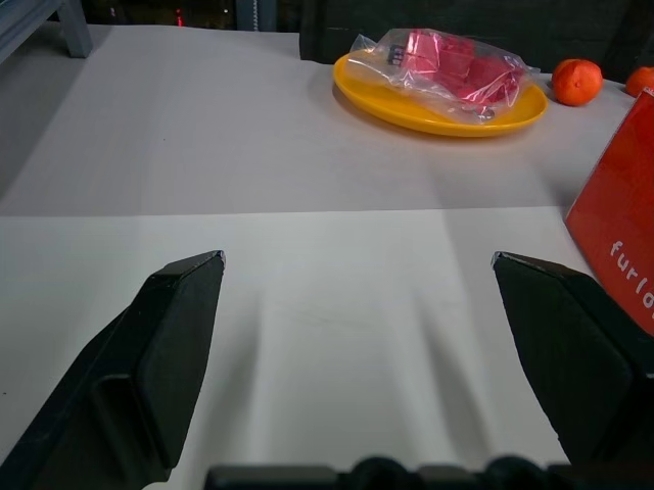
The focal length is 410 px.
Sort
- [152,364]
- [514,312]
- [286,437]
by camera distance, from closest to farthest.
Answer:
[152,364] → [514,312] → [286,437]

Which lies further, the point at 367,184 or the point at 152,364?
the point at 367,184

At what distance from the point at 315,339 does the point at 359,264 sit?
0.051m

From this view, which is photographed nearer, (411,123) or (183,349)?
(183,349)

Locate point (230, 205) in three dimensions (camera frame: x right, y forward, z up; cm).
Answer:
(-5.8, 24.4, 2.5)

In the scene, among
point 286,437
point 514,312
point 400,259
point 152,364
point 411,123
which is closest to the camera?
point 152,364

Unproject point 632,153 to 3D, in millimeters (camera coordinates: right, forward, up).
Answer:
(152, 200, 47)

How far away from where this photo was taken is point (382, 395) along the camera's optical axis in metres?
0.155

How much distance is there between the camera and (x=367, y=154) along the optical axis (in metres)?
0.305

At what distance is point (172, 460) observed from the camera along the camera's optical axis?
6.9 cm

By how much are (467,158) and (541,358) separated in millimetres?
254

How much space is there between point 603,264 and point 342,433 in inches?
6.52

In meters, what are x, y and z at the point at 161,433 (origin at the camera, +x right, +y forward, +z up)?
(-0.027, 0.066, -0.030)

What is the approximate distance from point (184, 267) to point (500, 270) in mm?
77

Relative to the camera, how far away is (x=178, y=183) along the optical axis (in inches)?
10.11

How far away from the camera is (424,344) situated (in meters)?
0.173

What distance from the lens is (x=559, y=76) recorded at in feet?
1.340

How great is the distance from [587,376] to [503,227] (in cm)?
18.8

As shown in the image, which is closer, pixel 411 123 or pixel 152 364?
pixel 152 364

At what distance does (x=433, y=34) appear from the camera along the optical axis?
361mm

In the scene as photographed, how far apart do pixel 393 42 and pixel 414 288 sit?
26.6cm

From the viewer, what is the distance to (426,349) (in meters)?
0.172

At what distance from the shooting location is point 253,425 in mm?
143
